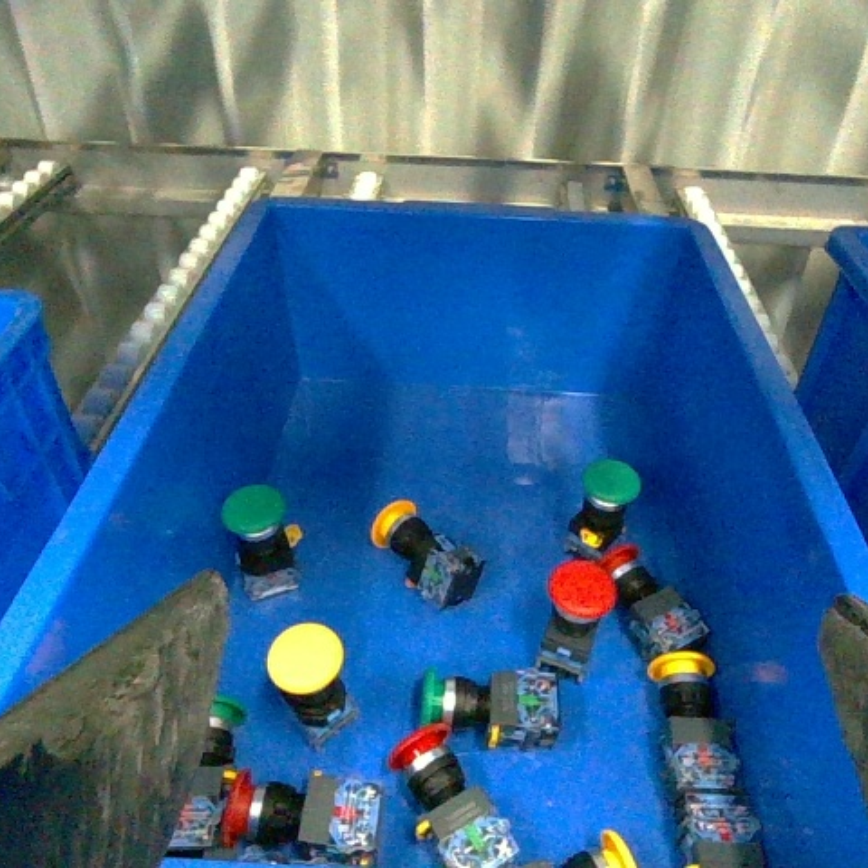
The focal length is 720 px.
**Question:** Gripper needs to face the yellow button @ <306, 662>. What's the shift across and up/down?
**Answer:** 8.3 centimeters left / 20.6 centimeters down

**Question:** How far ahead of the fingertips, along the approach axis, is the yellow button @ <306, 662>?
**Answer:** Approximately 18.2 centimeters

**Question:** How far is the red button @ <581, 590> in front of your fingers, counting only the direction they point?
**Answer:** Approximately 22.7 centimeters

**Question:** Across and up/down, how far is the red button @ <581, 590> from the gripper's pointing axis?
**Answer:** 6.1 centimeters right / 19.9 centimeters down

